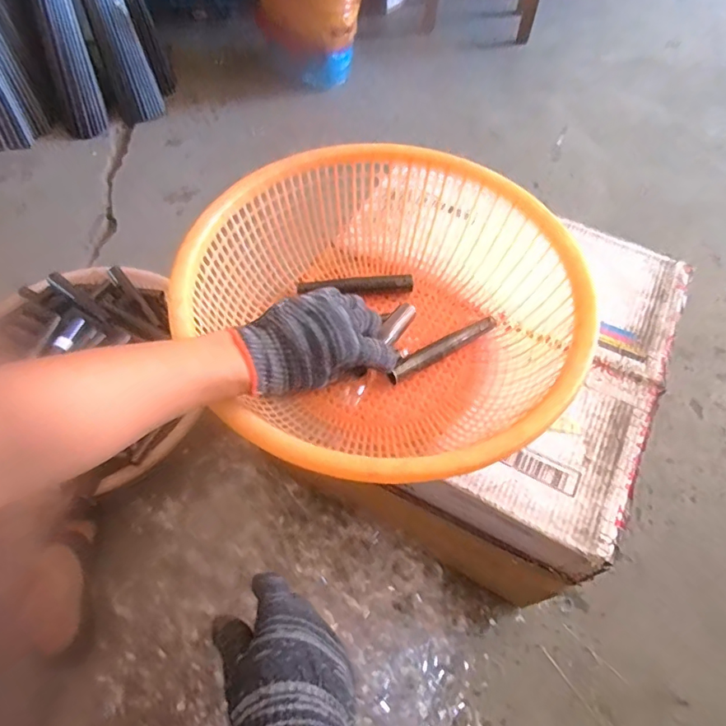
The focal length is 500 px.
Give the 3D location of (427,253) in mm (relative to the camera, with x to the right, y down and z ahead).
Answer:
(85, -145, 658)

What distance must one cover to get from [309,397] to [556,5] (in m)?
1.706

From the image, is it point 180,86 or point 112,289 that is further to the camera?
point 180,86

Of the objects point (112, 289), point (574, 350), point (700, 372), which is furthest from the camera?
point (700, 372)

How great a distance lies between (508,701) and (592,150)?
119.0 centimetres

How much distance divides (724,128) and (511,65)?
1.906 feet

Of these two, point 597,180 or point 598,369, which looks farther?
point 597,180

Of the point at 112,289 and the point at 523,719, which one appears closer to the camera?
the point at 523,719

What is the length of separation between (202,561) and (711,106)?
1.627 m

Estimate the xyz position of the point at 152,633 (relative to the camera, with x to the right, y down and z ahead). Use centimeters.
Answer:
(-28.1, 36.1, 66.4)

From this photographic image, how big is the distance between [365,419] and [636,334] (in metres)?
0.354

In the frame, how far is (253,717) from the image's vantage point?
0.283m

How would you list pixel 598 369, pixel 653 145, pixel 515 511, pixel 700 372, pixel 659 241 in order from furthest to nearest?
pixel 653 145 > pixel 659 241 > pixel 700 372 > pixel 598 369 > pixel 515 511

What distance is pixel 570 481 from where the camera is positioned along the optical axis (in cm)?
51.3

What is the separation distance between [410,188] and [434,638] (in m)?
0.569

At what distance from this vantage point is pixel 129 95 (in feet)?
4.268

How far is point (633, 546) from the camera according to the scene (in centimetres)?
75.0

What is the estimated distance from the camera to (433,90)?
135.8cm

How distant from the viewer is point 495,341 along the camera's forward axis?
1.955ft

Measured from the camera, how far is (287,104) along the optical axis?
1.336 meters

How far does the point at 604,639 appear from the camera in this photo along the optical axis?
69.7 centimetres

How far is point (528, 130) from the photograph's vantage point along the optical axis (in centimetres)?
126.9

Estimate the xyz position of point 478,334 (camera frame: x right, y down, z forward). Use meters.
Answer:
(0.136, -0.033, 0.586)
